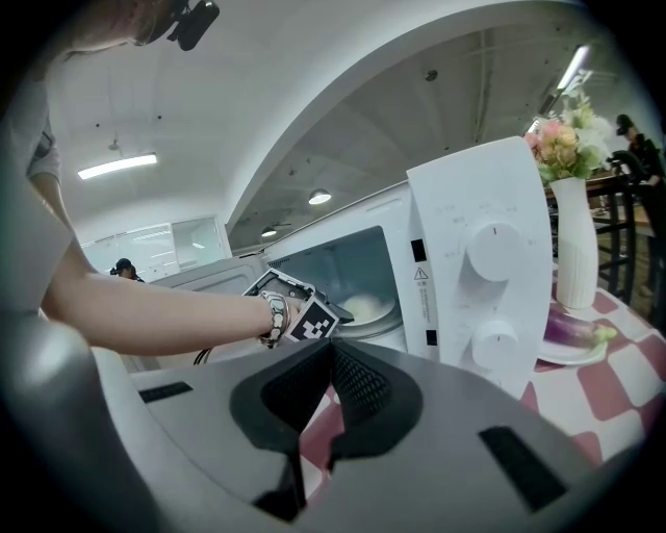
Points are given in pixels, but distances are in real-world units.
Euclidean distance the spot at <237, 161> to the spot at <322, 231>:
275.0 cm
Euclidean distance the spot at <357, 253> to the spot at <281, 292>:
29.4 cm
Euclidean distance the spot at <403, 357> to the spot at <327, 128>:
341.0 cm
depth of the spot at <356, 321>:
30.2 cm
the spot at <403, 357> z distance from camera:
7.4 cm
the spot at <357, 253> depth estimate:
48.0 cm
